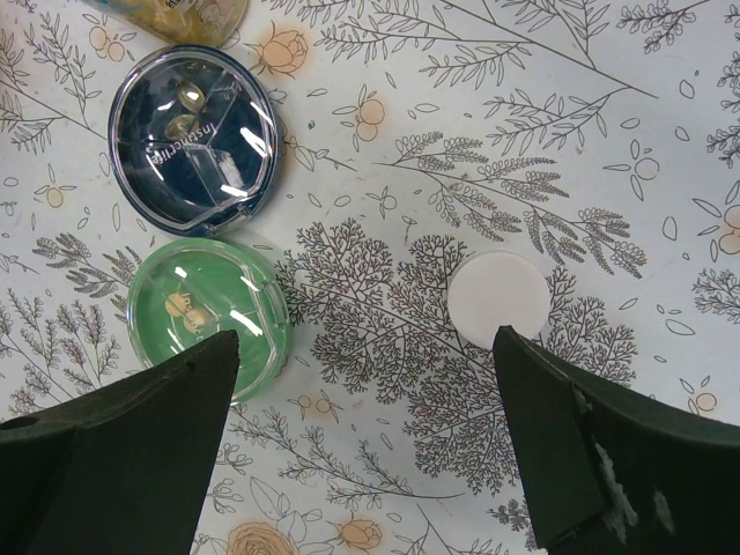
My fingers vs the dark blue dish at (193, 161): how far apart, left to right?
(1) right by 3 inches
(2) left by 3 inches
2

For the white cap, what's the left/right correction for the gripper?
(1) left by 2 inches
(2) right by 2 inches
2

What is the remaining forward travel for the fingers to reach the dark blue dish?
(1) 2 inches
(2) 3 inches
2

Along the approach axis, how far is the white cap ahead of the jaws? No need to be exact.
1 inch

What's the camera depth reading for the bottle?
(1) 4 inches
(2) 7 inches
2

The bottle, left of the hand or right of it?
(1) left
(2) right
1

